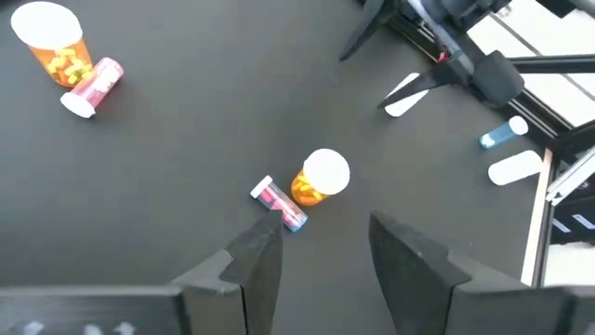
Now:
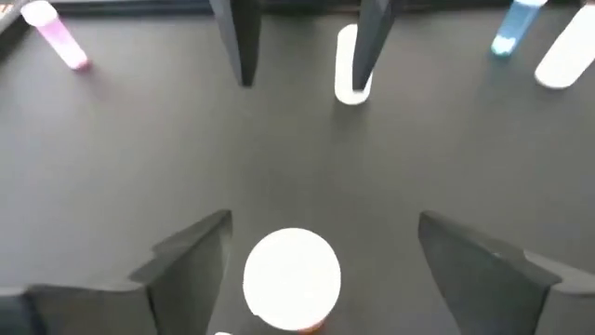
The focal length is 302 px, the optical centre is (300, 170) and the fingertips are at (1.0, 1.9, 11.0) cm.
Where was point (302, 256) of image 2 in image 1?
[333, 168]
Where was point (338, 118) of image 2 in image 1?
[376, 118]
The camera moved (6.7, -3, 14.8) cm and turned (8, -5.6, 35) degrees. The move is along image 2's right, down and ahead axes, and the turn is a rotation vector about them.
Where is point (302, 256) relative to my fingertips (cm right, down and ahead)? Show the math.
In image 1: (333, 168)
Lens distortion: small
With the camera's turn undone = (333, 168) rotated by (-8, 5.6, -35) degrees = (367, 180)
Shift in y = 180 - 256 = -76 px
Pixels from centre = 180 - 170 = 10 px
Depth = (focal length * move down - pixels from centre * move ahead) / shift = (302 * (-3) - 10 * 14.8) / (-76) = (-906 - 148) / (-76) = -1054 / (-76) = 13.9 cm
Right of the camera = (x - centre x) * depth / focal length = (302 - 300) * 13.9 / 302 = 0.1 cm
Down from the camera = (y - centre y) * depth / focal length = (256 - 170) * 13.9 / 302 = 4.0 cm
From the fingertips = (right, down, depth) - fingertips = (0.1, 4.0, 13.9) - (1.0, 1.9, 11.0) = (-0.9, 2.1, 2.9) cm
Between the fingers? no
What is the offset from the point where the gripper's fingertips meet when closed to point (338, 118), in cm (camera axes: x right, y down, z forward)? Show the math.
In image 1: (376, 118)
Lens distortion: small
With the camera's turn undone = (376, 118) rotated by (-8, 5.6, -35) degrees = (373, 115)
Shift in x = 373 - 338 = 35 px
Pixels from centre = 373 - 300 = 73 px
Depth = (focal length * move right - pixels from centre * move ahead) / shift = (302 * 6.7 - 73 * 14.8) / 35 = (2023.4 - 1080.4) / 35 = 943 / 35 = 26.9 cm
Right of the camera = (x - centre x) * depth / focal length = (338 - 300) * 26.9 / 302 = 3.4 cm
Down from the camera = (y - centre y) * depth / focal length = (118 - 170) * 26.9 / 302 = -4.6 cm
From the fingertips = (right, down, depth) - fingertips = (3.4, -4.6, 26.9) - (1.0, 1.9, 11.0) = (2.4, -6.5, 15.9) cm
Between the fingers? no
